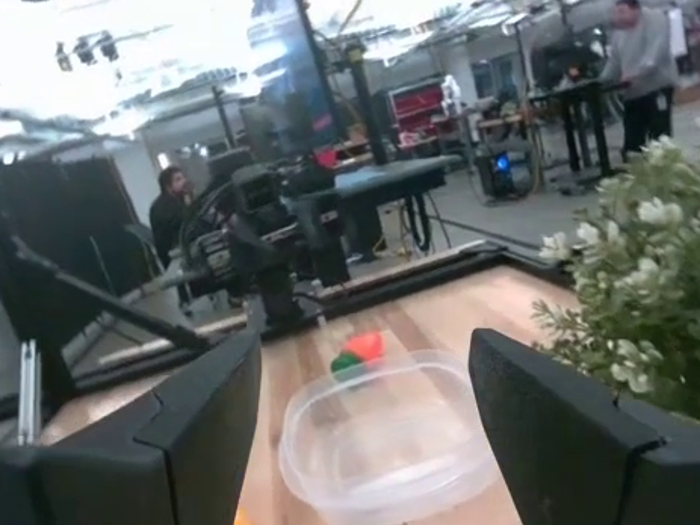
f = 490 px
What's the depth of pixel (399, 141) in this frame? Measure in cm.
495.9 cm
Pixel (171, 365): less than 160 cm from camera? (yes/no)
yes
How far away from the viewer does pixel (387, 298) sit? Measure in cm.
78.8 cm
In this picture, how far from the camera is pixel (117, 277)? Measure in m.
4.033 m
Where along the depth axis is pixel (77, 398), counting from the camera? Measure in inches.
28.3 in
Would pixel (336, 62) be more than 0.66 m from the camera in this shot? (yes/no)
yes
